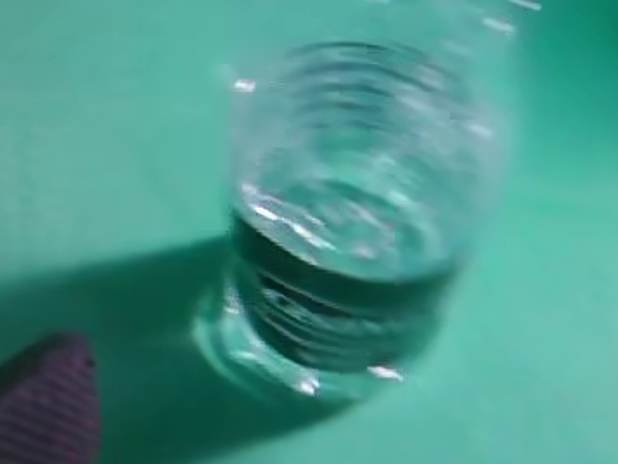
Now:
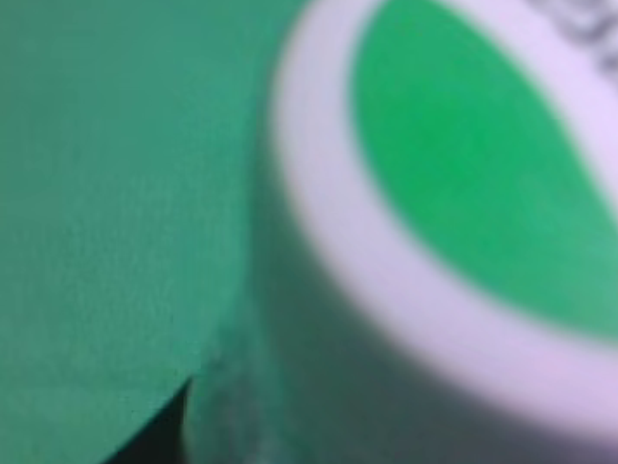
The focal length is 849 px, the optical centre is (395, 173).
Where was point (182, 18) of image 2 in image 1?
out of view
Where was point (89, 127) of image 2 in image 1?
out of view
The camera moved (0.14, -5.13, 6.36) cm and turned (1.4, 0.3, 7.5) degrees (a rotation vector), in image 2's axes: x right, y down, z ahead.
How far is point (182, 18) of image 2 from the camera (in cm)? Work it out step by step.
Match in image 1: out of view, so can't triangulate
Depth by eye ≈ 30.0 cm
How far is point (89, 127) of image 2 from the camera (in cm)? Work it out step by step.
Match in image 1: out of view, so can't triangulate
Depth by eye ≈ 26.9 cm
